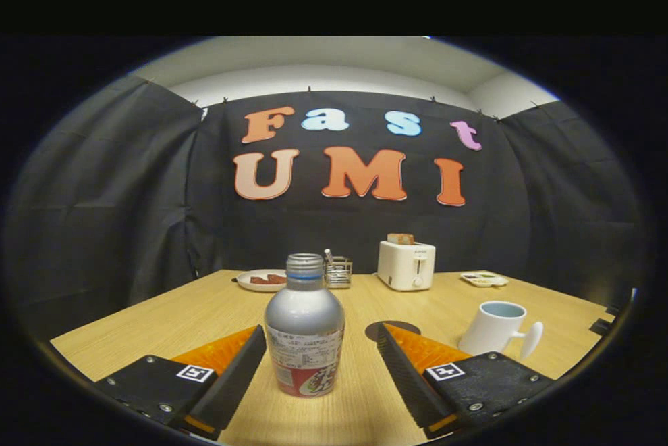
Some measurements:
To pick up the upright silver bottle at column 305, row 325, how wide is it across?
7.0 cm
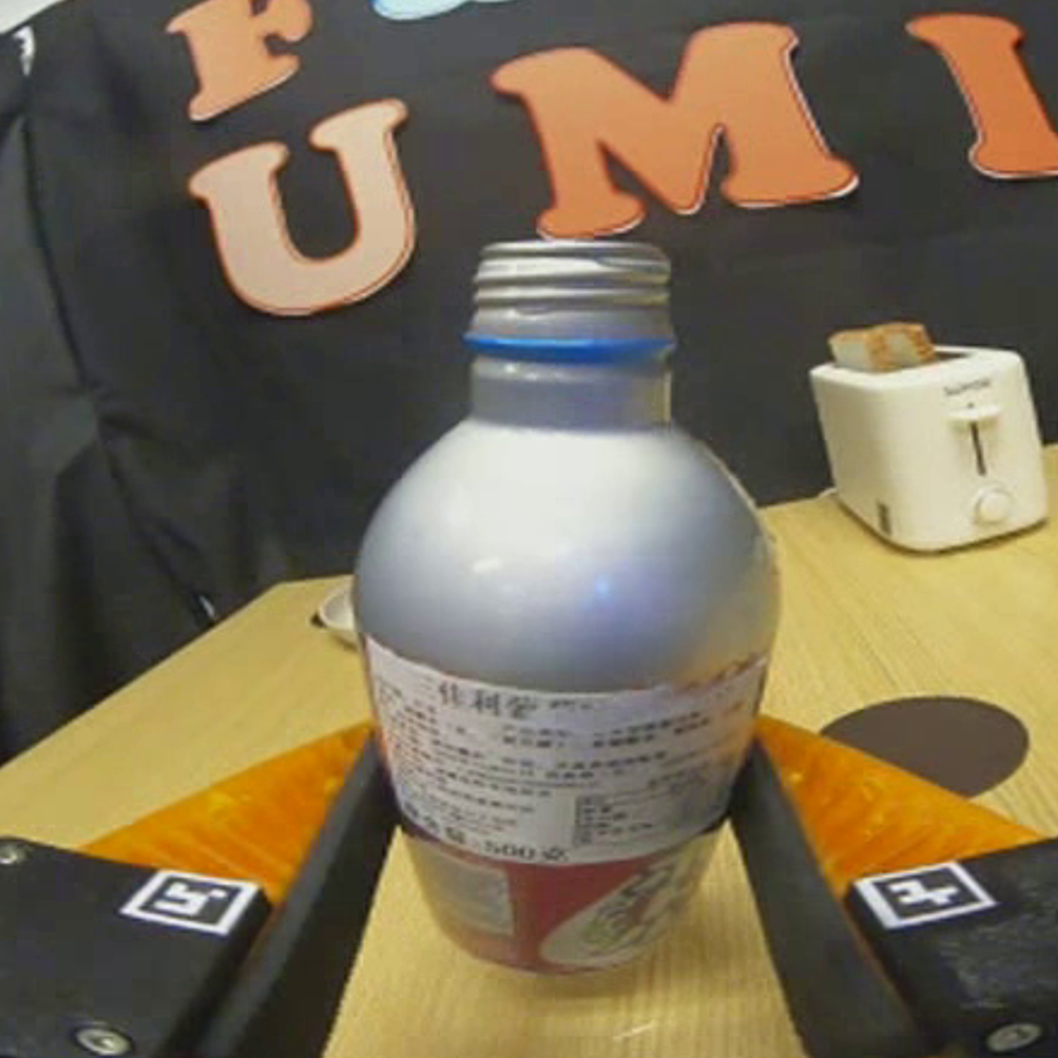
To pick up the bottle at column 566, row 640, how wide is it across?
6.0 cm
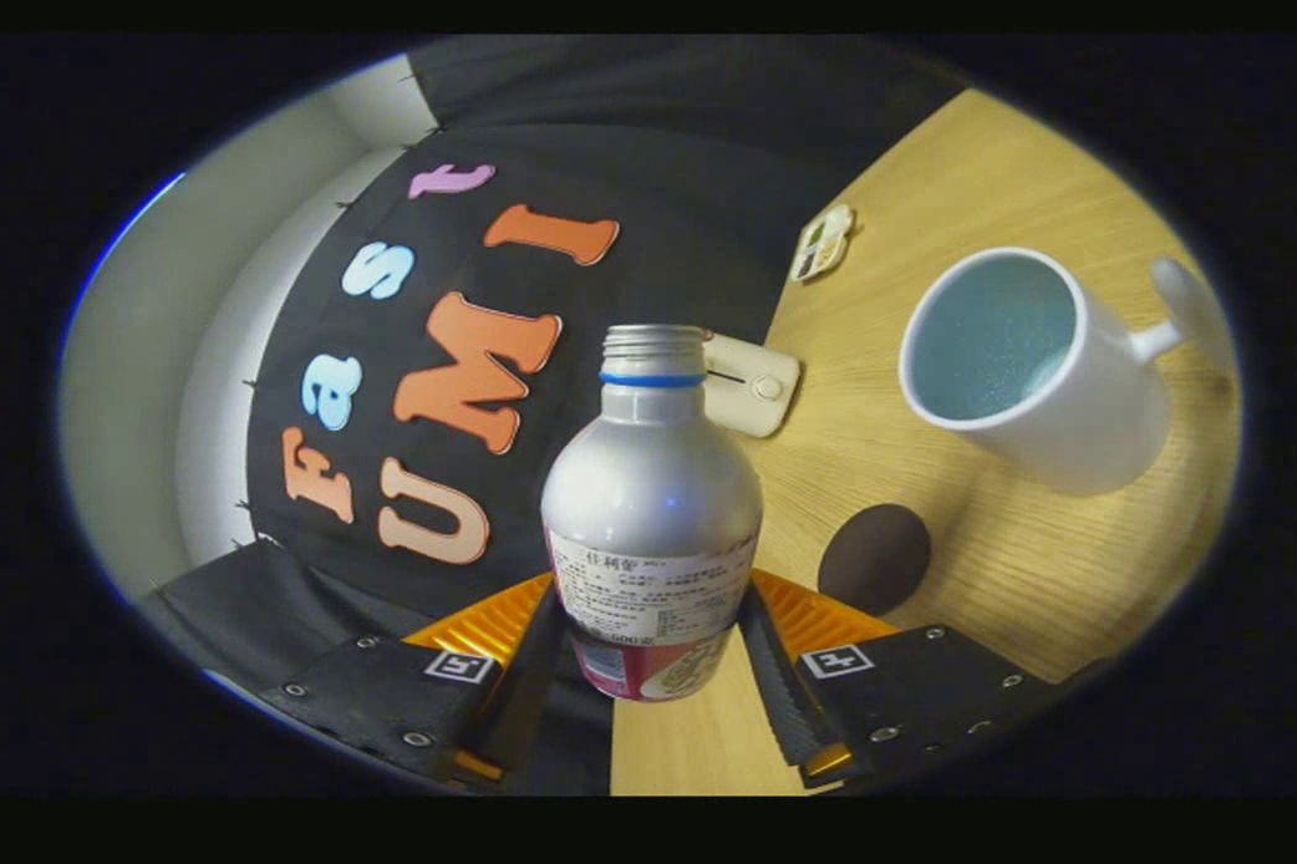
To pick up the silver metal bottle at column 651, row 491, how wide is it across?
6.0 cm
